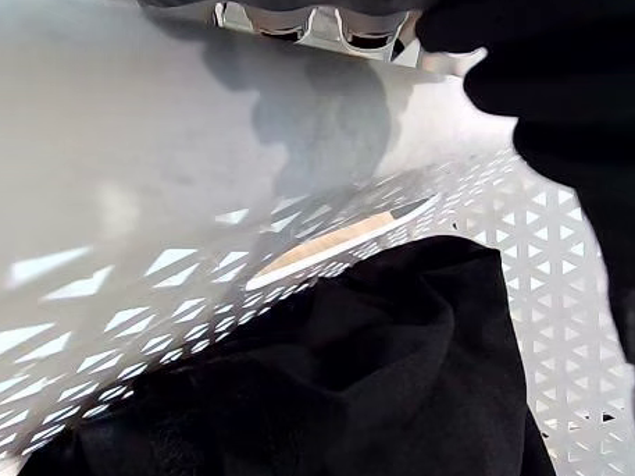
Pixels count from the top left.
**Does the camera see the spot at pixel (478, 116) at a greater distance than the spot at pixel (307, 91)?
[1] Yes
[2] No**
[1] Yes

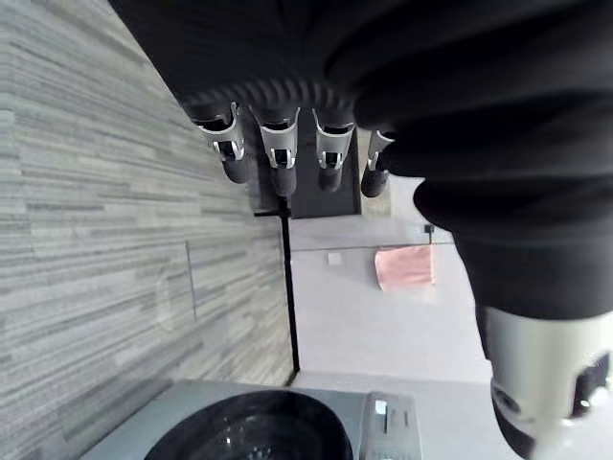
**Does the camera see the pink cloth at (402, 265) at a greater distance than the spot at pixel (475, 283)?
[1] No
[2] Yes**
[2] Yes

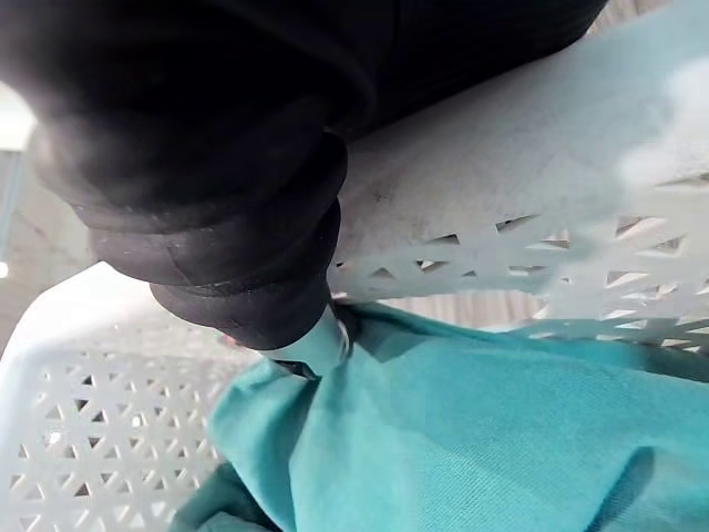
**Does the camera see the teal cloth at (465, 433) at a greater distance than the spot at pixel (196, 454)?
[1] Yes
[2] No**
[2] No

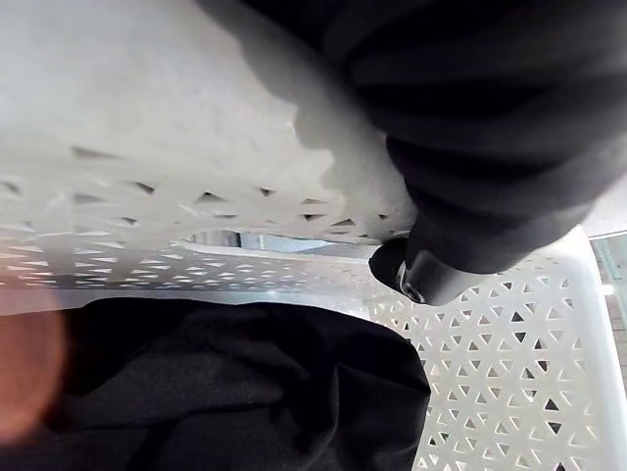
**Does the camera see the spot at pixel (482, 448) at a greater distance than the spot at pixel (97, 424)?
[1] No
[2] Yes**
[2] Yes

